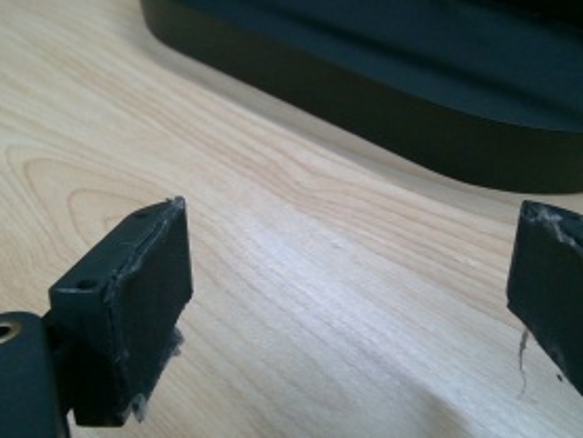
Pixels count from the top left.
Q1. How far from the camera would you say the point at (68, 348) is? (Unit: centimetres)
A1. Its depth is about 6cm.

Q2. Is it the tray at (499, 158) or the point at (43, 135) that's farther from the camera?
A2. My answer is the point at (43, 135).

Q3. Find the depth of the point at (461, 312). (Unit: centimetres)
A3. I'd estimate 13cm.

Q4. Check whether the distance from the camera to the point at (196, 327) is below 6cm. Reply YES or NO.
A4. NO.

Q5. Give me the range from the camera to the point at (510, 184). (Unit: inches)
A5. That's 6in.

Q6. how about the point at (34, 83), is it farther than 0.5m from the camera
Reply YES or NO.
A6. NO.

